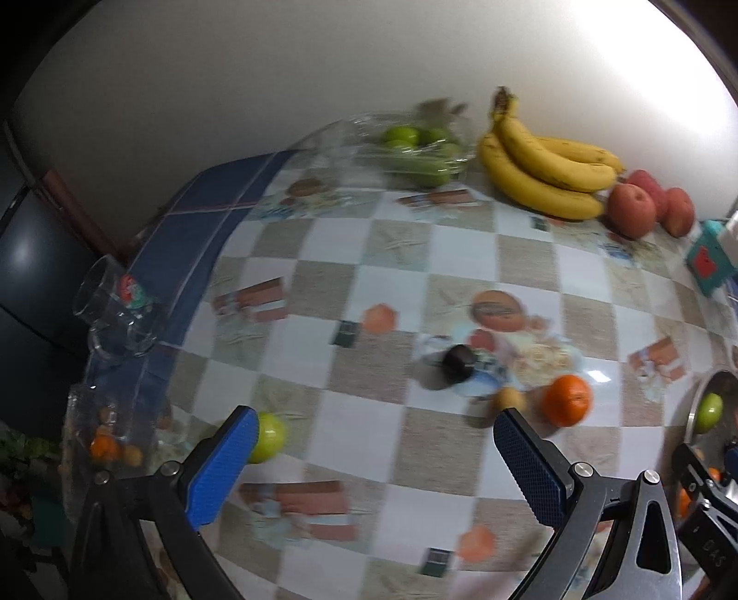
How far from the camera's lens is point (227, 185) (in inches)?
16.14

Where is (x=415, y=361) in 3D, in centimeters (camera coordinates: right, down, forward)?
(3.4, 2.9, 22.5)

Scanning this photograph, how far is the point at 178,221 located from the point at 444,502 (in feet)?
1.810

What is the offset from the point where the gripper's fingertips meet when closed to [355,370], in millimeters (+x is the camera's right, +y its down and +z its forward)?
(-14, 2, 99)

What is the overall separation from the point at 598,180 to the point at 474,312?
23.4 centimetres

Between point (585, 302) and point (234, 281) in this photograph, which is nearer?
point (585, 302)

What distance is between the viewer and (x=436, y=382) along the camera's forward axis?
215 mm

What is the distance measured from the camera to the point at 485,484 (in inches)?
6.83

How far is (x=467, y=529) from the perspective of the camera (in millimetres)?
160

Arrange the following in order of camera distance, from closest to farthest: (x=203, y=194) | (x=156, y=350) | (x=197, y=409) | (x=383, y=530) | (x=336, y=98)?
(x=383, y=530), (x=197, y=409), (x=156, y=350), (x=336, y=98), (x=203, y=194)

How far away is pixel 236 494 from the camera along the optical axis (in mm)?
191

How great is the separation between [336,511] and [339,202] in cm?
32.2

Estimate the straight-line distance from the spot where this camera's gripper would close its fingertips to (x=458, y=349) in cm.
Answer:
9.7

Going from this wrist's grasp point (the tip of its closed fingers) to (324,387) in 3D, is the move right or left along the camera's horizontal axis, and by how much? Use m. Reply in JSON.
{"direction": "left", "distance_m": 0.040}

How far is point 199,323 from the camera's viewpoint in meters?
0.277

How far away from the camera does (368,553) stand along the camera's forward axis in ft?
0.527

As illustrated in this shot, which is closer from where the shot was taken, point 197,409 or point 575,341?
point 575,341

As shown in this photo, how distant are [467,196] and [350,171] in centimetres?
16.0

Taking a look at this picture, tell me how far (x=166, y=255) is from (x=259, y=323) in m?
0.258

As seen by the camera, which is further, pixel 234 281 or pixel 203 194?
pixel 203 194

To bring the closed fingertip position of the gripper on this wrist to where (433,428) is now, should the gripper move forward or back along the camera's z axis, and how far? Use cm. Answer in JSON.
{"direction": "forward", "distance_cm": 7.0}

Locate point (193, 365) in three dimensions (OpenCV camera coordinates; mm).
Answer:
(-191, 43, 255)

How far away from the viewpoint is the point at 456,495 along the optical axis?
174 mm

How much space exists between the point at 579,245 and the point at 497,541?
0.300 metres

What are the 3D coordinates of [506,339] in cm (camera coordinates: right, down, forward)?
(11.2, 1.2, 22.1)

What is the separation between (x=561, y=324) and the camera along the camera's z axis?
0.216 m

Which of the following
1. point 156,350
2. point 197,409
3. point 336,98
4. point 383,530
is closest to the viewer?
point 383,530
